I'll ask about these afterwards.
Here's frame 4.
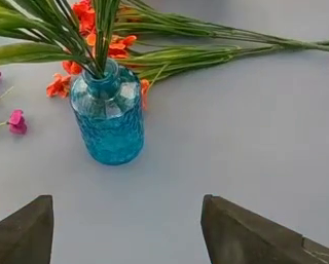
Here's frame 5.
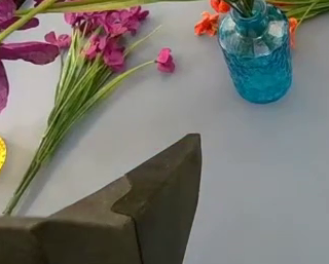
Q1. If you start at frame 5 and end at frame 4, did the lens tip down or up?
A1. Up

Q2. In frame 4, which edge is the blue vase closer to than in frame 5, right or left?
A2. Left

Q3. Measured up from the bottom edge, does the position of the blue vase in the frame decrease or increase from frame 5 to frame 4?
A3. Decrease

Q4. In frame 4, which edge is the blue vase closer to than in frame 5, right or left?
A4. Left

